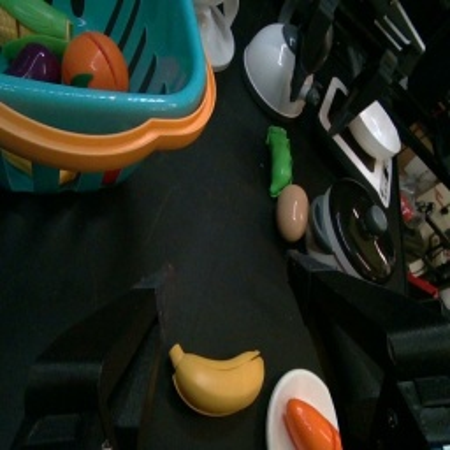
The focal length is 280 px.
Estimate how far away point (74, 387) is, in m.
0.069
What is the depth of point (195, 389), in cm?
23.0
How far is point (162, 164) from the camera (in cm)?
32.5
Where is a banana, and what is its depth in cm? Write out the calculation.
Location: (218, 378)
Edges: (172, 377), (261, 385)
Size in the image = √((261 - 172)² + (385 - 377)²) = 89 px
True size ≈ 8.3 cm
Distance = focal length · true size / size in the image = 280 · 8.3 / 89 = 26.1 cm
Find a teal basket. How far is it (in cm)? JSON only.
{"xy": [127, 106], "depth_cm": 15.2}
